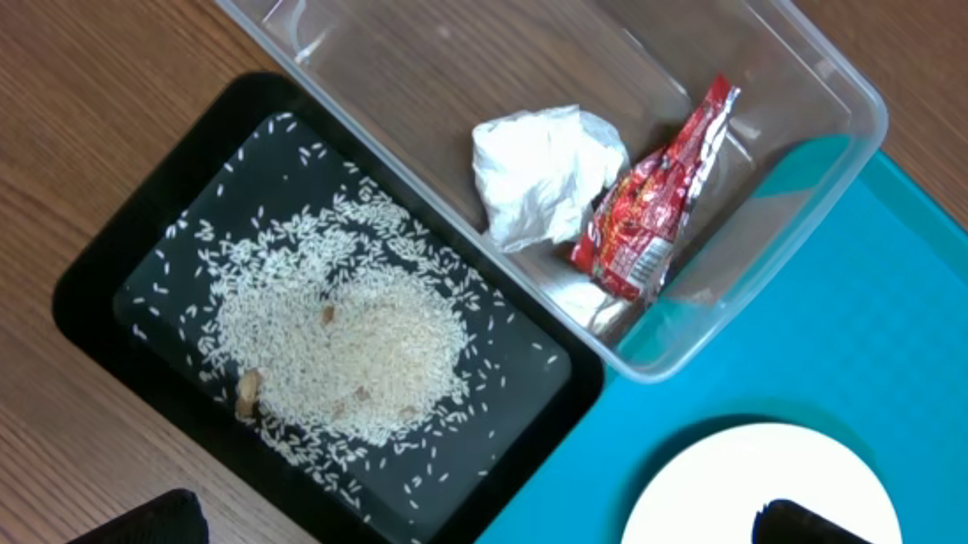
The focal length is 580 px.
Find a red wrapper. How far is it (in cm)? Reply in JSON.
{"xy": [624, 248], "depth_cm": 33.8}
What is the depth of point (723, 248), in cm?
33.2
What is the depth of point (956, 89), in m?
0.382
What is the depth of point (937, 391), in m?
0.385
